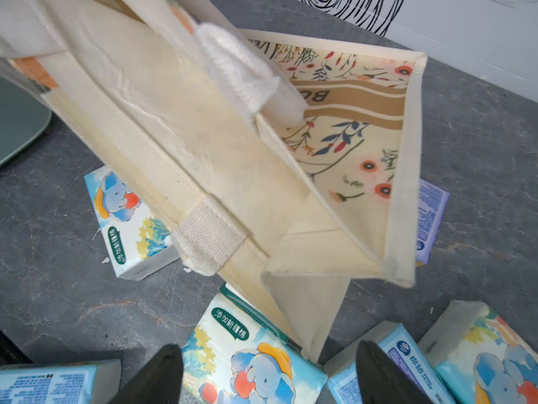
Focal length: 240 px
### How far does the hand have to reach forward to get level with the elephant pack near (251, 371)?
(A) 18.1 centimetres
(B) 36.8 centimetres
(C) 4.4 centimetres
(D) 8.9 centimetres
D

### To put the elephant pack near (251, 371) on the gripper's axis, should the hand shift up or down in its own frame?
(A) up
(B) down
B

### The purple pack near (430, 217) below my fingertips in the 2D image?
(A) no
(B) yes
A

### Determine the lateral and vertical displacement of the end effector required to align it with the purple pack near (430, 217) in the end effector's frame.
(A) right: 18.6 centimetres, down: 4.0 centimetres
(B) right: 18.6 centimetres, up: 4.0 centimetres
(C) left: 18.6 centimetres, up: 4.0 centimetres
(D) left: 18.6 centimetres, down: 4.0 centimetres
A

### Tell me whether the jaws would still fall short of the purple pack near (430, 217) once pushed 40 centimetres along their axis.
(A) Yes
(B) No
B

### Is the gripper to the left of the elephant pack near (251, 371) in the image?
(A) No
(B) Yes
A

